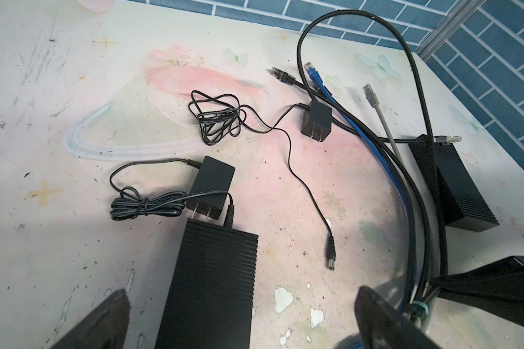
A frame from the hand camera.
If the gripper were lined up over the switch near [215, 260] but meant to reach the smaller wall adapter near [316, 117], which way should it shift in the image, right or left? Right.
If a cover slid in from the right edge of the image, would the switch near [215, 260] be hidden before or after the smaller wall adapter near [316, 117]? After.
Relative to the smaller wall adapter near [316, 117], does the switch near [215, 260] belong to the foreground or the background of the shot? The foreground.
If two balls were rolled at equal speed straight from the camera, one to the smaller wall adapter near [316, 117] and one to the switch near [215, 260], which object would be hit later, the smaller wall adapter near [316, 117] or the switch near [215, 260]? The smaller wall adapter.
